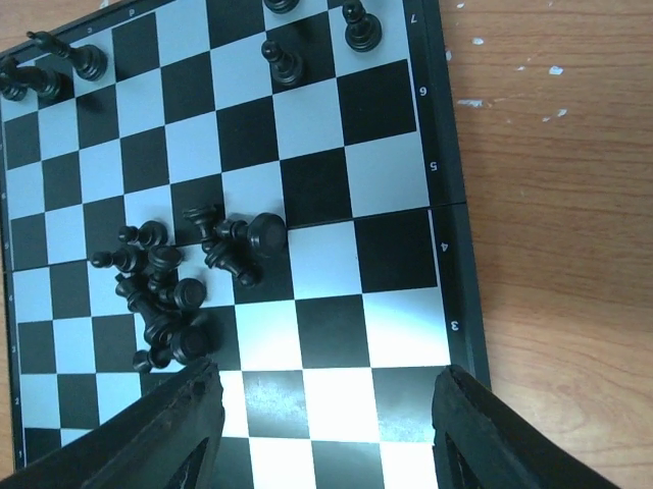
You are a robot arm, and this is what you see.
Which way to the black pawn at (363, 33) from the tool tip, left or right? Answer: Looks like right.
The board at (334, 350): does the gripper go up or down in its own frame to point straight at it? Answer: The gripper should go down.
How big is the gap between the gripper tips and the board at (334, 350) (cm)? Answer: Something like 8.1 cm.
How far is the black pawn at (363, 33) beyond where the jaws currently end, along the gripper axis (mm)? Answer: I'd say 117 mm.
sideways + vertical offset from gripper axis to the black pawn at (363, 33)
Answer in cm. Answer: Move 1.2 cm right and 7.4 cm up.
